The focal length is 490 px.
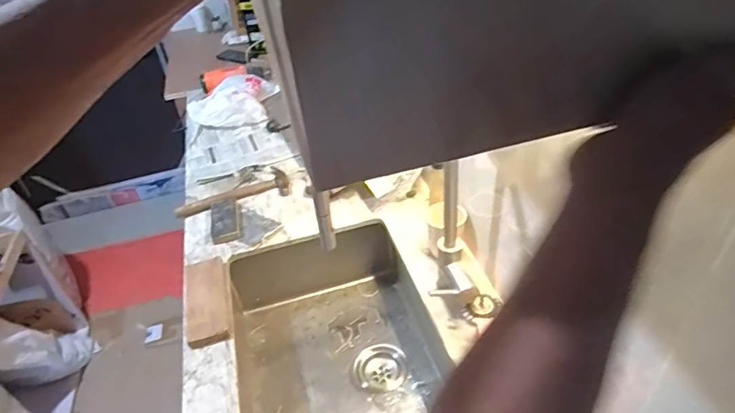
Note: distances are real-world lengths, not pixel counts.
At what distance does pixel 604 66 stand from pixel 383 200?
952 millimetres

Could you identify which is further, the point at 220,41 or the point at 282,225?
the point at 220,41

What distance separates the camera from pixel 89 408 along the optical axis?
195.7 cm

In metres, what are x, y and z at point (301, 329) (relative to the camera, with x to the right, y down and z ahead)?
(-0.166, 0.307, 1.235)

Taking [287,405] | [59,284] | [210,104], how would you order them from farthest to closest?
[59,284] → [210,104] → [287,405]

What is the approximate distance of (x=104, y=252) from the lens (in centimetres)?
255.3

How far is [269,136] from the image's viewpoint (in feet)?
4.951

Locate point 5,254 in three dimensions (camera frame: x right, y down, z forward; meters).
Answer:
(-1.302, 0.172, 1.775)

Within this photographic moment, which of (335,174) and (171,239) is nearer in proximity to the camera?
(335,174)

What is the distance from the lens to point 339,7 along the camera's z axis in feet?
0.716

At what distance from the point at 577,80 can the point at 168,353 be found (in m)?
2.199

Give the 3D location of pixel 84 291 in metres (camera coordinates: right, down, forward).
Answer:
(-1.366, 0.408, 2.381)

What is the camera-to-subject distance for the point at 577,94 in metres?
0.264

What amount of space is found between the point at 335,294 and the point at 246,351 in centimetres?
26.3

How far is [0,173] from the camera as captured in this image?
0.873 feet

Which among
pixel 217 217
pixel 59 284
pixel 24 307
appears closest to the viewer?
pixel 217 217

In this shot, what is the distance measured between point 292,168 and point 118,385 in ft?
4.388

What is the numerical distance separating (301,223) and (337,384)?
0.380 meters

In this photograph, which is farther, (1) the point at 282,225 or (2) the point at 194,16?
(2) the point at 194,16

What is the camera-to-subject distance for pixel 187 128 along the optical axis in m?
1.553

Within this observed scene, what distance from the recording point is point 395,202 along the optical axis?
3.955ft

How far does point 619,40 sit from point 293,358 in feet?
3.537

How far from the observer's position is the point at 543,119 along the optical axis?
27.0cm
